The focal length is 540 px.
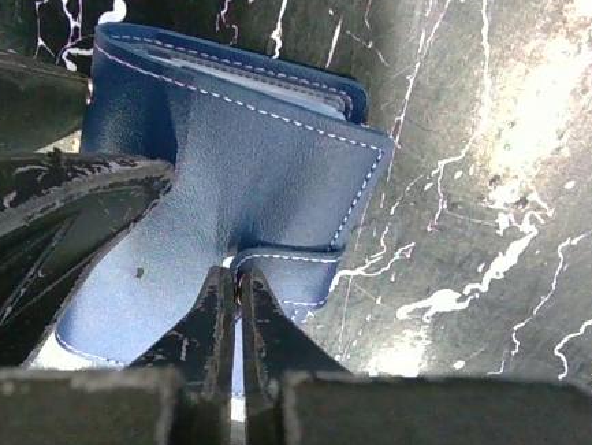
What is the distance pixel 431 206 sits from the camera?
0.535ft

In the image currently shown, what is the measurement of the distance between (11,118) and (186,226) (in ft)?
0.172

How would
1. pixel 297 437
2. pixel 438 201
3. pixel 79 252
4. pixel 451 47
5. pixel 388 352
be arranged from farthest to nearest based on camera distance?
pixel 388 352, pixel 438 201, pixel 451 47, pixel 79 252, pixel 297 437

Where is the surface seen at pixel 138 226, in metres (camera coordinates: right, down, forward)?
(-0.044, 0.001, 0.146)

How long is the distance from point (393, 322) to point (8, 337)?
122 millimetres

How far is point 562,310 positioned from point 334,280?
0.076m

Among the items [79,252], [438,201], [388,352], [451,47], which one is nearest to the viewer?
[79,252]

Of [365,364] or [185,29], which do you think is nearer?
[185,29]

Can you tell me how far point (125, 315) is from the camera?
16.4 centimetres

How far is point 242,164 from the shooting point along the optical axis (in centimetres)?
13.6

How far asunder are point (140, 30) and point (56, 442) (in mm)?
122

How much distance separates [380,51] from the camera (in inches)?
5.49

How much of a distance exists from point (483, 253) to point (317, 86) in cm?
7.6

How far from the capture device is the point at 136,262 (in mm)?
153

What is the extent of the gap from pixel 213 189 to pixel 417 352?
0.099 metres

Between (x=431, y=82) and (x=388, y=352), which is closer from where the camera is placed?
(x=431, y=82)

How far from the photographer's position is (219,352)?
88mm

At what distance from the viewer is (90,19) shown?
13.4 centimetres

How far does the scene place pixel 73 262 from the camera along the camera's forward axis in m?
0.116

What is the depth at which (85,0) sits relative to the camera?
0.132 metres

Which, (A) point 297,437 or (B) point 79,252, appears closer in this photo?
(A) point 297,437

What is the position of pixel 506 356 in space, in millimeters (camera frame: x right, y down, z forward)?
(73, 47, 194)

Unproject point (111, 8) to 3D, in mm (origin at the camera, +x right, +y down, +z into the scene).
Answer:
(-48, -55, 133)
